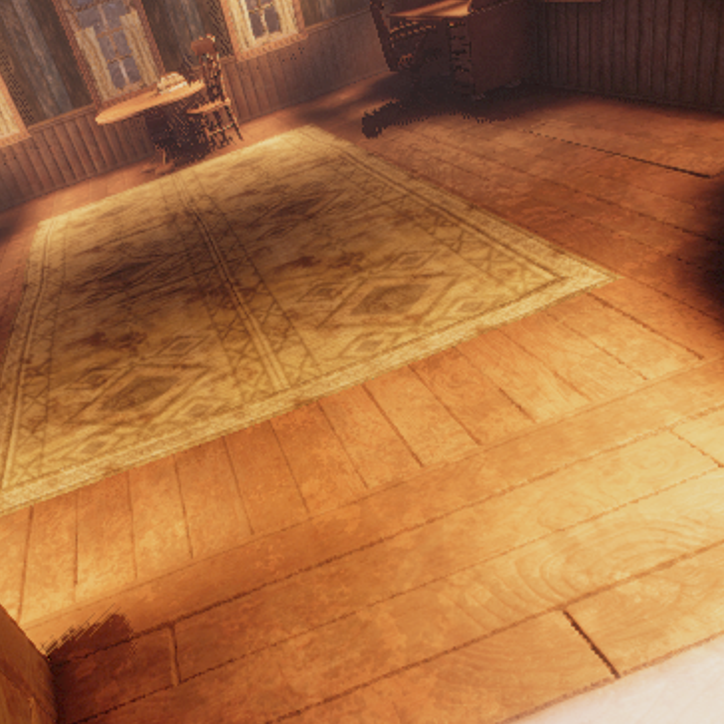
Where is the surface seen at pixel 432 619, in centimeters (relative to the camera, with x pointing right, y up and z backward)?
(21, -82, -202)

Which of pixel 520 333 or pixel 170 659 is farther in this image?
pixel 520 333

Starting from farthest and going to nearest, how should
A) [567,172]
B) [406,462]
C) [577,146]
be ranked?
[577,146] → [567,172] → [406,462]

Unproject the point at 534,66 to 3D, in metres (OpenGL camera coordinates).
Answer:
(1.65, 2.93, -6.89)

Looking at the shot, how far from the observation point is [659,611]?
1.93 m

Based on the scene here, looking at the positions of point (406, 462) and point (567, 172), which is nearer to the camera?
point (406, 462)

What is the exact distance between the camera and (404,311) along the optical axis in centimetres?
361

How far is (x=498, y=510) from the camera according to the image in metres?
2.35

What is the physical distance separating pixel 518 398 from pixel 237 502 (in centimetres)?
128

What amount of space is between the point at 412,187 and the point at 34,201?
19.4 feet

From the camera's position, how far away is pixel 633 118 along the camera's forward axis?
5480 millimetres

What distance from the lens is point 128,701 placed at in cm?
192

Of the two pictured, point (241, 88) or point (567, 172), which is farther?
point (241, 88)

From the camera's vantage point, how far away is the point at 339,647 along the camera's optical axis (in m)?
1.98

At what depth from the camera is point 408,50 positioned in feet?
25.8

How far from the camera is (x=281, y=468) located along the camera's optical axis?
2.75m

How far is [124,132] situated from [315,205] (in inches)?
190

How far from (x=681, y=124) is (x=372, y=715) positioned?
4.85 metres

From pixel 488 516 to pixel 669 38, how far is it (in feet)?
15.1

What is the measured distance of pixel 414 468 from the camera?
8.54 ft

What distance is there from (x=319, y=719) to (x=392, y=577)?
1.75 ft

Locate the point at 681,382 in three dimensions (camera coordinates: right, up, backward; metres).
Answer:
(1.24, -0.09, -2.75)

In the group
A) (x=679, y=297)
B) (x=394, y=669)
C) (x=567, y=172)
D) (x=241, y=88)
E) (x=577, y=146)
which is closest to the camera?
(x=394, y=669)
